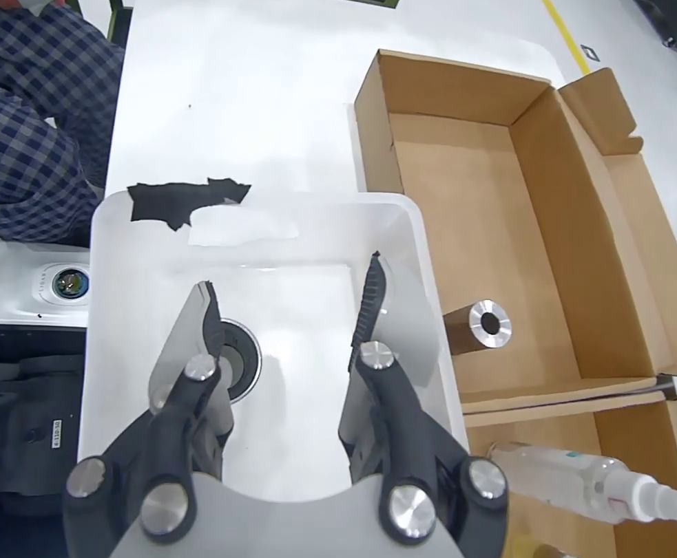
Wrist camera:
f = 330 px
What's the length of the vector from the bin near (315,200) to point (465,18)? around 202.3 centimeters
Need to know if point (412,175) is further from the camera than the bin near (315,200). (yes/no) yes
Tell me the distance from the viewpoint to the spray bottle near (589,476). around 20.7 centimeters
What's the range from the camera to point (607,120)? around 43.5 centimeters
